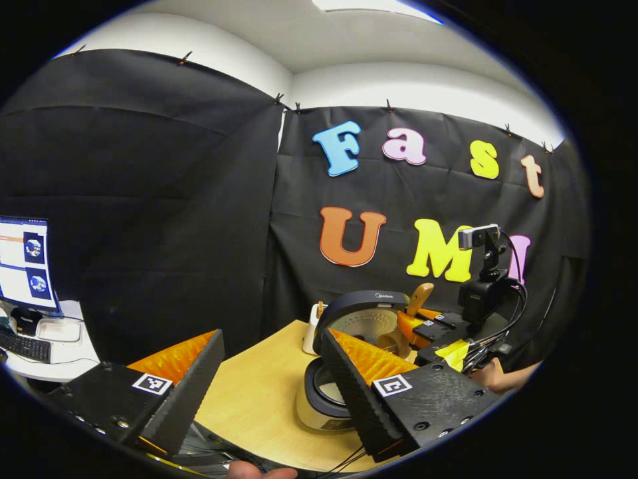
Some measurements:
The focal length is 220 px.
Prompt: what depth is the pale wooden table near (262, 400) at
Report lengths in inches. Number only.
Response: 15.3

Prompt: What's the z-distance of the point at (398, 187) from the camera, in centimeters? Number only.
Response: 100.7

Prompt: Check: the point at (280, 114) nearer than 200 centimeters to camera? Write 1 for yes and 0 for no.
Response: 1

